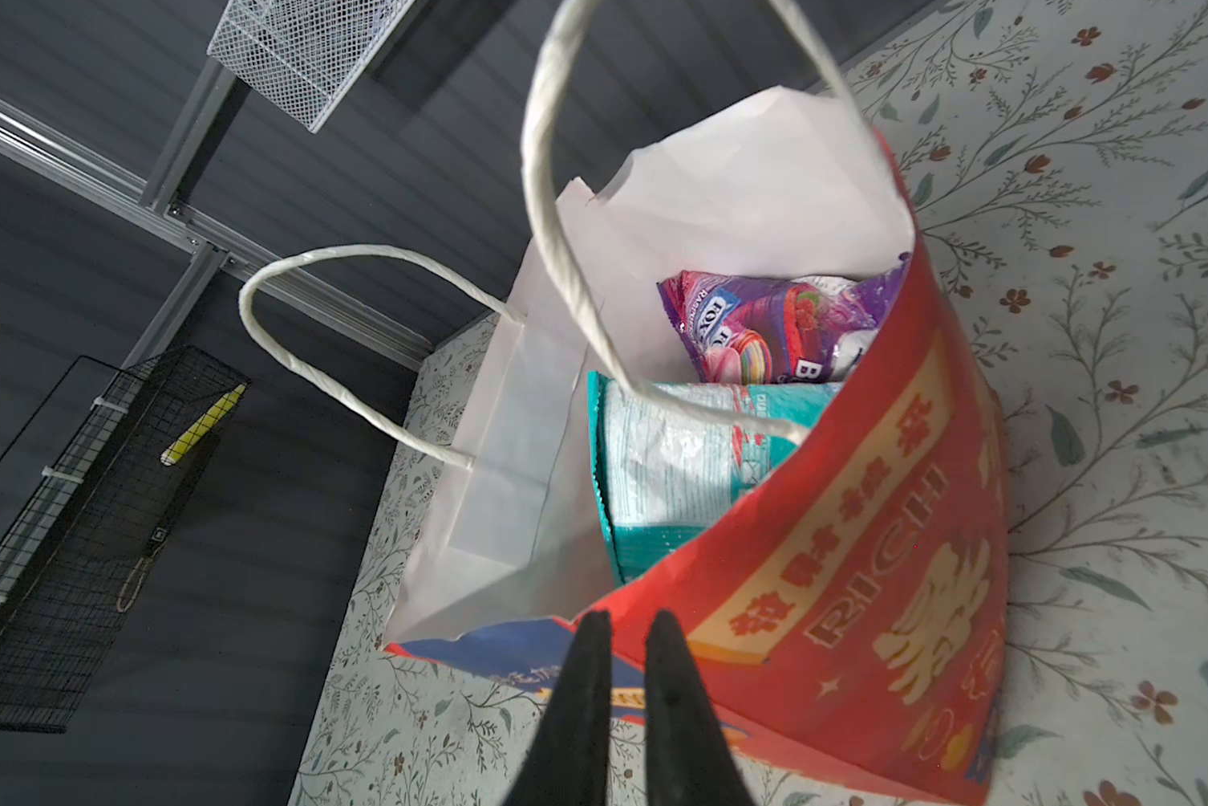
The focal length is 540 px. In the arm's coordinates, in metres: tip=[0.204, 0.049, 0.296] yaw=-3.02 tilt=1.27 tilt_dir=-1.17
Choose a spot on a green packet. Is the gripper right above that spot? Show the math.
Green packet: at (674, 468)
Where the gripper would land: (835, 704)
Offset right in the image ≈ -0.050 m
Offset up in the image ≈ 0.081 m
Image right, in the arm's axes = (cos(yaw), sin(yaw)) = (cos(-3.02), sin(-3.02)) = (-0.993, -0.121)
Image up, in the arm's axes = (-sin(yaw), cos(yaw)) = (0.121, -0.993)
Move = offset right · image right + offset up · image up = -0.050 · (-0.993, -0.121) + 0.081 · (0.121, -0.993) = (0.059, -0.074) m
Goal = tip + move = (0.204, 0.049) + (0.059, -0.074) = (0.263, -0.025) m
Length of the move = √(0.059² + (-0.074)²) = 0.095 m
Lined up (within 0.02 m)? 0.095 ≥ 0.02, so no
